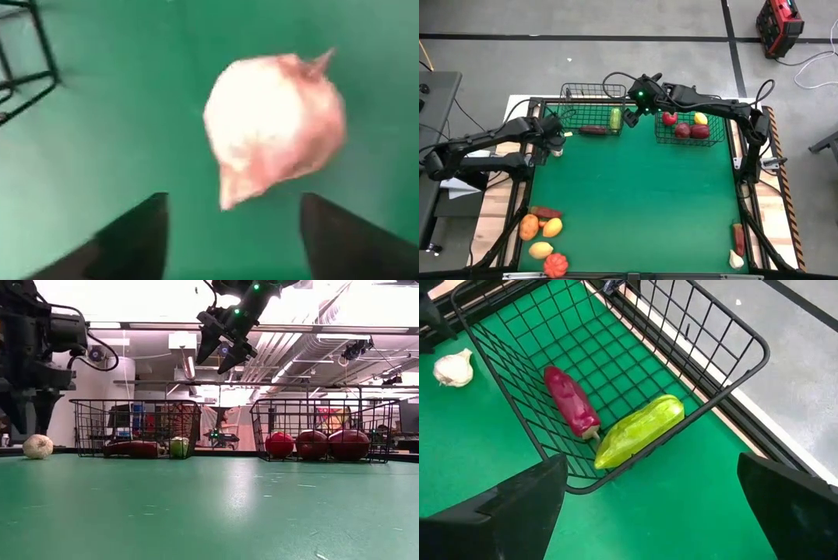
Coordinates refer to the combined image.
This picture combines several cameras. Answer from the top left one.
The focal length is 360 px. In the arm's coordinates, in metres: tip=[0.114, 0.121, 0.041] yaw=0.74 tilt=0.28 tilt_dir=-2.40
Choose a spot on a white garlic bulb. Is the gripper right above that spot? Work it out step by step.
White garlic bulb: pixel (276, 128)
Going straight down, the gripper lands at: (261, 158)
Offset right in the image ≈ 0.009 m
Offset up in the image ≈ 0.026 m
Image right, in the arm's axes = (cos(yaw), sin(yaw)) = (cos(0.74), sin(0.74)) = (0.738, 0.674)
Image up, in the arm's axes = (-sin(yaw), cos(yaw)) = (-0.674, 0.738)
Move = offset right × image right + offset up × image up = 0.009 × (0.738, 0.674) + 0.026 × (-0.674, 0.738) = (-0.011, 0.025) m
New position = tip + move = (0.114, 0.121) + (-0.011, 0.025) = (0.103, 0.146) m
Distance to move = √((-0.011)² + 0.025²) = 0.027 m
Lined up (within 0.02 m)? 0.027 ≥ 0.02, so no
